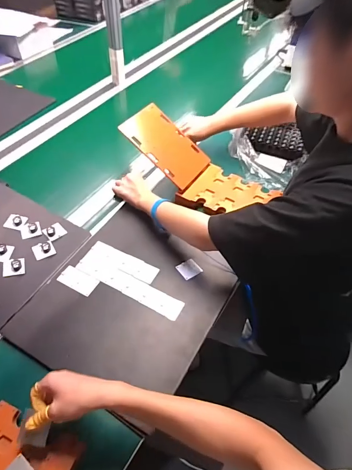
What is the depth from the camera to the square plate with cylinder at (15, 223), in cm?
79.7
